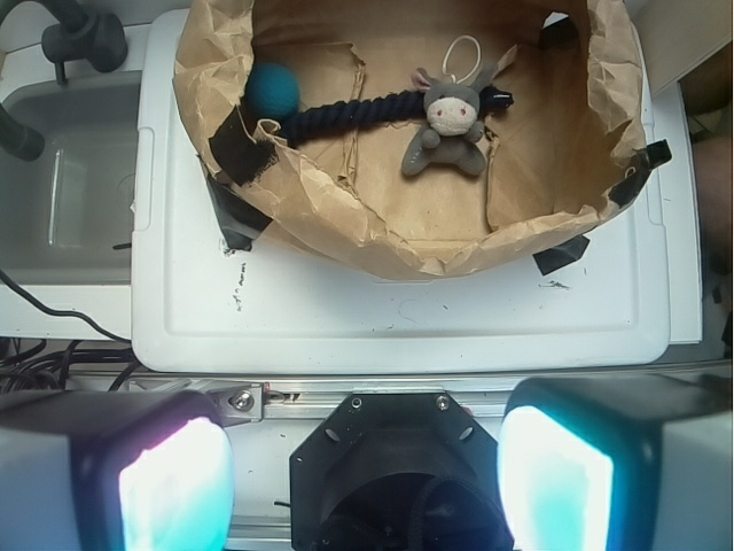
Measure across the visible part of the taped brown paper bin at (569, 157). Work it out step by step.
Physical size ≈ 22.1 cm
Opposite edges: (192, 140), (643, 140)
Apparent size = 643 - 192 = 451 px
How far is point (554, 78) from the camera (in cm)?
27.5
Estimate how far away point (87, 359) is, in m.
0.295
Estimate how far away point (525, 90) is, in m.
0.282
